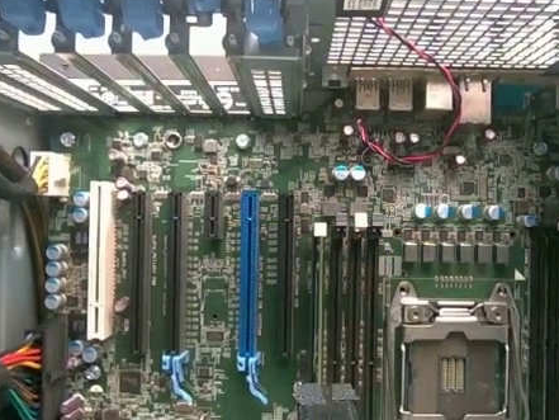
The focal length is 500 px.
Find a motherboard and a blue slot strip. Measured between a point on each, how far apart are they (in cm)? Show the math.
Motherboard: at (244, 260), depth ~ 27.8 cm
Blue slot strip: at (249, 358), depth ~ 27.6 cm
Gap in the image plane ~ 5.4 cm
Depth gap = 27.8 - 27.6 = 0.2 cm
Distance = sqrt(gap in the image plane**2 + depth gap**2) = sqrt(5.4**2 + 0.2**2) = 5.4 cm
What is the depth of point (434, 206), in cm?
28.8
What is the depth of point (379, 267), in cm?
28.7
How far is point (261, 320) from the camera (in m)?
0.286
